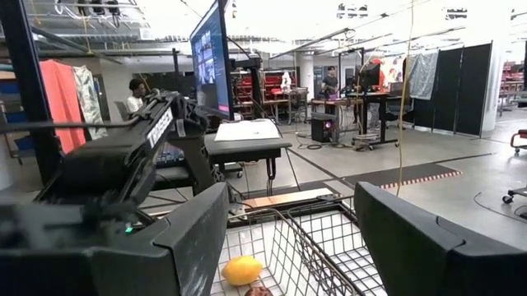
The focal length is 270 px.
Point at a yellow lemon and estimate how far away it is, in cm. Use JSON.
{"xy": [242, 270], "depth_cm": 51.3}
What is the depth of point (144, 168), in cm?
27.7
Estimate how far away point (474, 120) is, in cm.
508.8
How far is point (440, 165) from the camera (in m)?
3.869
